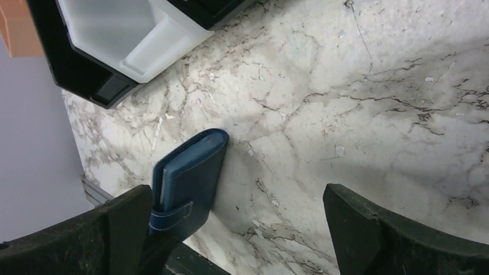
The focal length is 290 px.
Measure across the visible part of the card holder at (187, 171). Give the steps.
Physical size ~ 8.5 cm
Opposite edges: (171, 233), (196, 135)
Size in pixels = sqrt((196 - 171)**2 + (233 - 135)**2) = 101 px
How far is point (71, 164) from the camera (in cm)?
73.3
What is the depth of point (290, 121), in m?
0.205
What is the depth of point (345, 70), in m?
0.165
